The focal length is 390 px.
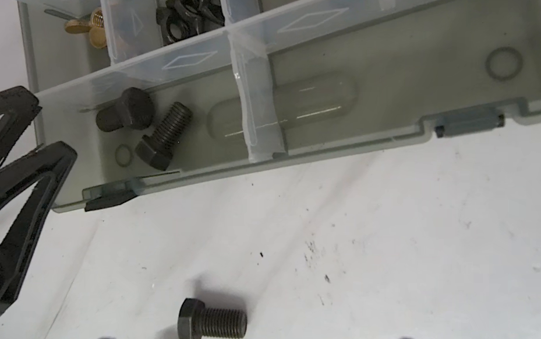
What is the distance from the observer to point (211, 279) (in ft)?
0.865

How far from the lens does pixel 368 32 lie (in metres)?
0.220

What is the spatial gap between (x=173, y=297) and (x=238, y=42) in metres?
0.171

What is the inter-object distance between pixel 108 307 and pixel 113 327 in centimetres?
1.4

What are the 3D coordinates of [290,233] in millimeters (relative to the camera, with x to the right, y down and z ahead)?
(11, 36, 244)

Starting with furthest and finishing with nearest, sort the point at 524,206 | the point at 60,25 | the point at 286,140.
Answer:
the point at 60,25
the point at 286,140
the point at 524,206

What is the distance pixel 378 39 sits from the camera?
8.61 inches

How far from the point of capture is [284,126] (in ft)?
0.784

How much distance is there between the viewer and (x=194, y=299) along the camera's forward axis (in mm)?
254

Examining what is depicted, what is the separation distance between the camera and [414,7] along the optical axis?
0.211 meters

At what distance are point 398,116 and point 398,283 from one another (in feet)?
0.283

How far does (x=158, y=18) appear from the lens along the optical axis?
0.839 feet

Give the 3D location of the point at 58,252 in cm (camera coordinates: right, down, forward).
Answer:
(-16.9, 6.0, 30.7)

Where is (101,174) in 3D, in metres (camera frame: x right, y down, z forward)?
(-0.126, 0.002, 0.287)

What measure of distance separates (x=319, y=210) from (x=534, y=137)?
11.4cm

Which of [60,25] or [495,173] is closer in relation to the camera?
[495,173]

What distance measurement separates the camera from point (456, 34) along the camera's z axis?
8.11 inches

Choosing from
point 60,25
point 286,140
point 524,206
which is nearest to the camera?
point 524,206

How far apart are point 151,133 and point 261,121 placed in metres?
0.099

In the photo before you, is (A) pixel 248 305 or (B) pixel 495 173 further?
(A) pixel 248 305

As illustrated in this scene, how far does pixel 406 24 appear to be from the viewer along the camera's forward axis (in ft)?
0.701

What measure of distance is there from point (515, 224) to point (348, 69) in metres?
0.113

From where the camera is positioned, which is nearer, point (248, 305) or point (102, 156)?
point (248, 305)
